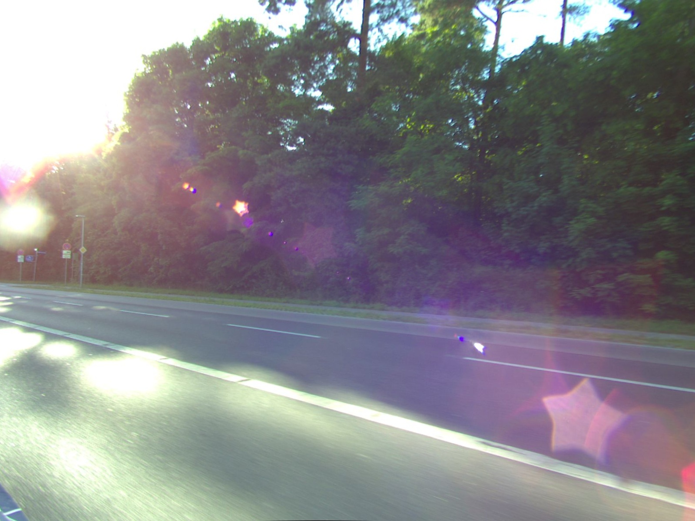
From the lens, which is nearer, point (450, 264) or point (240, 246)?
point (450, 264)

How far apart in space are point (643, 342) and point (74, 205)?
45.5 m

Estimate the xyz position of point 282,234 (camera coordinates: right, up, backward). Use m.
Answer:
(-3.39, 1.29, -22.15)

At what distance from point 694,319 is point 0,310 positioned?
22.3m

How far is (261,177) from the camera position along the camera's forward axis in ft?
66.7

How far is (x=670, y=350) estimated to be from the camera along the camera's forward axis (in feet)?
25.1

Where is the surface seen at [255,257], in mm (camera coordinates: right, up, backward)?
(-5418, 189, -25010)

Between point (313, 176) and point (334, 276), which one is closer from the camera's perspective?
point (313, 176)

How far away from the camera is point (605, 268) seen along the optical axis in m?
13.7

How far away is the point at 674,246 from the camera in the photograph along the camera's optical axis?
13052 millimetres

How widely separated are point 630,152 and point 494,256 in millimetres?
4941

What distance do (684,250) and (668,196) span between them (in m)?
1.57

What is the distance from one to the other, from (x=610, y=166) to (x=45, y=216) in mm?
48747

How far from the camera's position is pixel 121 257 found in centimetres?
3112

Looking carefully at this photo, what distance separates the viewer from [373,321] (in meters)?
11.6

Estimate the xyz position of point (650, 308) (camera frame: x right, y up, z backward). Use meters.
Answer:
(8.29, -1.29, -12.45)

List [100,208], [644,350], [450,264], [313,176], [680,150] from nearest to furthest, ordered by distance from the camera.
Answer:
[644,350]
[680,150]
[450,264]
[313,176]
[100,208]

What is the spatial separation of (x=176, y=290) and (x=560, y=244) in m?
22.8

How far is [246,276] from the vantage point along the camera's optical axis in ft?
78.7

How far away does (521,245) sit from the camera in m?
15.0

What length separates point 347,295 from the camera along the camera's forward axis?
20.1m

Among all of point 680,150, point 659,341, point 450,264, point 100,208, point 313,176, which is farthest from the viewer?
point 100,208

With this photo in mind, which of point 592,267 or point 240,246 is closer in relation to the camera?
point 592,267
